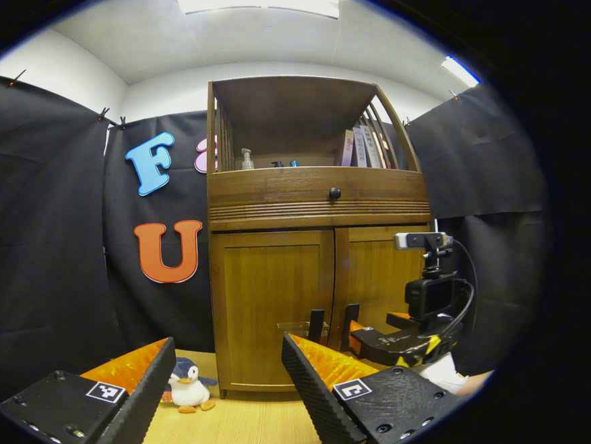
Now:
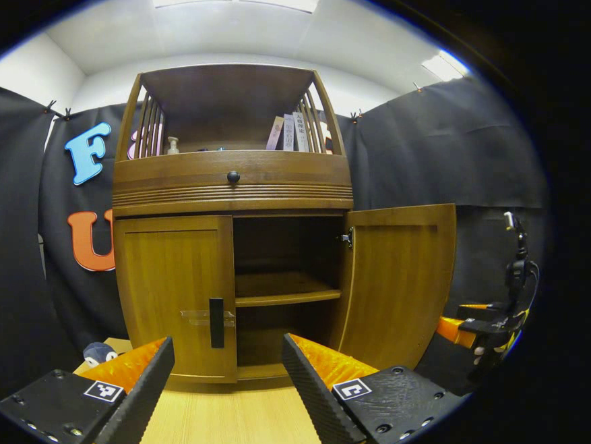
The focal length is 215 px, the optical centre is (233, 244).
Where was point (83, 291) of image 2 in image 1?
[149, 303]
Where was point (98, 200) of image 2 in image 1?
[167, 211]
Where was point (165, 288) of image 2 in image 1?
[264, 302]
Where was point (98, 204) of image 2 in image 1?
[168, 215]
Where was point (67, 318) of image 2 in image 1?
[127, 328]
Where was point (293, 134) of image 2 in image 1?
[364, 148]
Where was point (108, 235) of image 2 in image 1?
[180, 248]
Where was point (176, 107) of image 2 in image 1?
[245, 118]
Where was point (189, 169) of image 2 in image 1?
[290, 184]
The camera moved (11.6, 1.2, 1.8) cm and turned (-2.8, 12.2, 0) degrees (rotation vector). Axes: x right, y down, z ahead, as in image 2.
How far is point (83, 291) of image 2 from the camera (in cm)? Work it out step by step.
Match in image 1: (149, 303)
Lens distortion: too large to triangulate
Estimated depth: about 77.4 cm
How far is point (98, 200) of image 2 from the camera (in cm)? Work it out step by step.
Match in image 1: (167, 211)
Lens distortion: too large to triangulate
Estimated depth: about 76.3 cm
